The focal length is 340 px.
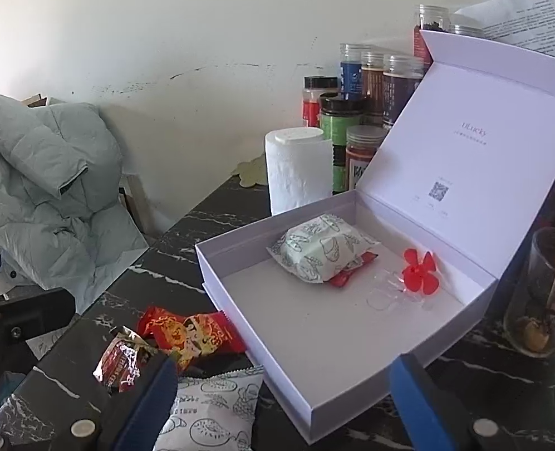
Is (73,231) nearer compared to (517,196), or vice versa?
(517,196)

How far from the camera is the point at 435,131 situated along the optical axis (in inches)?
14.89

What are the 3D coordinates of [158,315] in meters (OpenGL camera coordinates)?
(-0.123, -0.090, -0.328)

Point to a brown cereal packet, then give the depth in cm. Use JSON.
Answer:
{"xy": [122, 360], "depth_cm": 25.3}

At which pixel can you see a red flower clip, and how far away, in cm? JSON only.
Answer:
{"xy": [418, 271], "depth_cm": 33.5}

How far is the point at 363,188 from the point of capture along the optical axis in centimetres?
43.4

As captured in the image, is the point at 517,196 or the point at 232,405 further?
the point at 517,196

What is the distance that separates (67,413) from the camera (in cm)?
24.6

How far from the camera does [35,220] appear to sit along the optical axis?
0.655 meters

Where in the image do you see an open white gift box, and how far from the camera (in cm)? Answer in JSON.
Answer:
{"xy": [342, 410], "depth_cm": 21.8}

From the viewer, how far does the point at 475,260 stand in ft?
0.989

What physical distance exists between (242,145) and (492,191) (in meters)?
0.559

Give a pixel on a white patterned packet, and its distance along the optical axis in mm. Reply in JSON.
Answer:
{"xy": [211, 424], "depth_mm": 195}

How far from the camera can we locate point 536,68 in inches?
10.45

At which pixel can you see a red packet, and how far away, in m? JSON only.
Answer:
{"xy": [189, 329], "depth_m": 0.300}

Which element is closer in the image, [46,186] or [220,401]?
[220,401]

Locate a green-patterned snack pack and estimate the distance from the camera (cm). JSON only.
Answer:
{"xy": [323, 246], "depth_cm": 35.5}

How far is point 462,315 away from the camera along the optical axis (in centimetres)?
25.8

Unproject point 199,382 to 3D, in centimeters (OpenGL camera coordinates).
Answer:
(-6.4, -12.4, -24.8)

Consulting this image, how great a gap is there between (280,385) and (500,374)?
0.210 m

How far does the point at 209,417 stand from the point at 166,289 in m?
0.214

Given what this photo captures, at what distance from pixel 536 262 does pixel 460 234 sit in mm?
98

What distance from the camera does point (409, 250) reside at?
0.343m
